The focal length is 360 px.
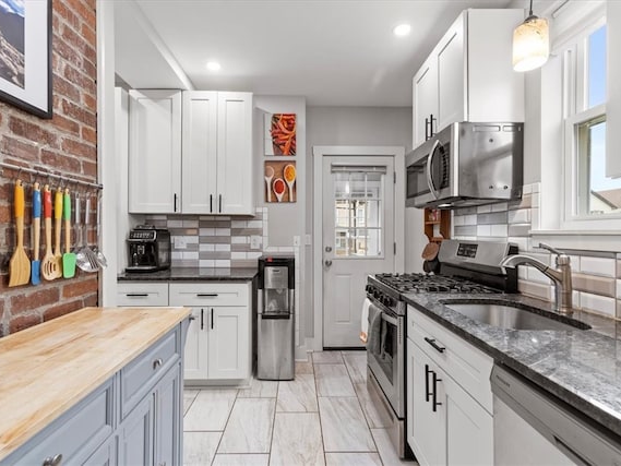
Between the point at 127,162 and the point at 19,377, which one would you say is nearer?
the point at 19,377

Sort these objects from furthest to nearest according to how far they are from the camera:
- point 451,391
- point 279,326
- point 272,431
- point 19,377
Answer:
point 279,326
point 272,431
point 451,391
point 19,377

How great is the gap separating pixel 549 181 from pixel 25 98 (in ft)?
7.38

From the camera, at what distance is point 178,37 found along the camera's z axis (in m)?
2.43

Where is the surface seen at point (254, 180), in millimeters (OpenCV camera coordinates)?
(-547, -511, 3476)

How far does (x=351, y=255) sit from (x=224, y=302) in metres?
1.57

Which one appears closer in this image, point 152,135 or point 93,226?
point 93,226

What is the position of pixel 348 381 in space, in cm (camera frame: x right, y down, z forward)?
(32, 124, 301)

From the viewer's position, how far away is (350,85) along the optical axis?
10.7 feet

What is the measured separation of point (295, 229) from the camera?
3510 millimetres

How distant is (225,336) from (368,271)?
5.61 ft

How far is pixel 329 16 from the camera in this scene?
87.2 inches

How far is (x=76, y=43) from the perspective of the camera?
1.46 m

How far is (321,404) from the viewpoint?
102 inches

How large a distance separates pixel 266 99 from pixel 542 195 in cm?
256

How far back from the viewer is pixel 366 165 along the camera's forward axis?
384 cm

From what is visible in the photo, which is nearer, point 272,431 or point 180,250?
point 272,431

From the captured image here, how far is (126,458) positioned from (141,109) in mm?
2798

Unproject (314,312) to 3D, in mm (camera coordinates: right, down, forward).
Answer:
(42, 832, 3737)

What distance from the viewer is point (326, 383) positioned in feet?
9.73

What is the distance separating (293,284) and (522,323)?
5.65 ft

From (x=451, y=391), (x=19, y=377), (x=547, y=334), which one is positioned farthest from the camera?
(x=451, y=391)

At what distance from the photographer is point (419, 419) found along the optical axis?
5.92ft
